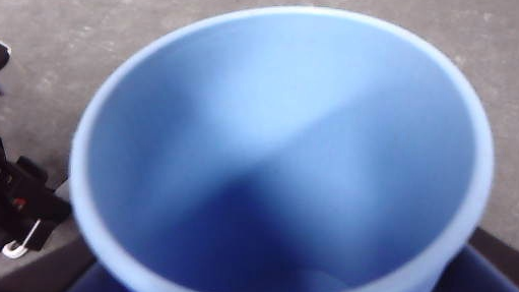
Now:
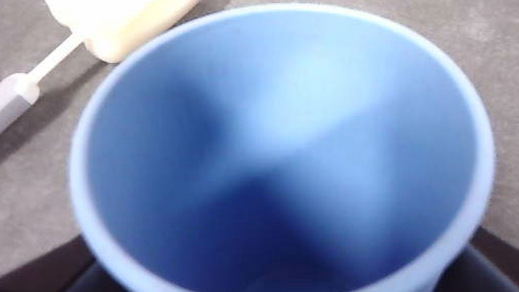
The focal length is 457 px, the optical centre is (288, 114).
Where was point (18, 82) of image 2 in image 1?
hidden
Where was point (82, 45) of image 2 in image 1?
hidden
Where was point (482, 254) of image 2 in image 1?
on the gripper
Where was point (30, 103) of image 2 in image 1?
hidden
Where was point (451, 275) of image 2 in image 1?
on the gripper
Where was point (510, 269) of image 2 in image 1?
on the gripper
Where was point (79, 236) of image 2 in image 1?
on the gripper
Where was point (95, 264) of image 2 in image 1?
on the gripper
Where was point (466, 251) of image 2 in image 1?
on the gripper
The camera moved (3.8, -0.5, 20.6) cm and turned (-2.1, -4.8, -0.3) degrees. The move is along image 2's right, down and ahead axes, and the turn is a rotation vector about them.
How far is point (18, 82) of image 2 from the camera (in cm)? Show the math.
Match in image 1: hidden, so can't triangulate
Depth ≈ 22.1 cm
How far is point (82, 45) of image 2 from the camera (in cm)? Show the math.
Match in image 1: hidden, so can't triangulate
Depth ≈ 25.3 cm
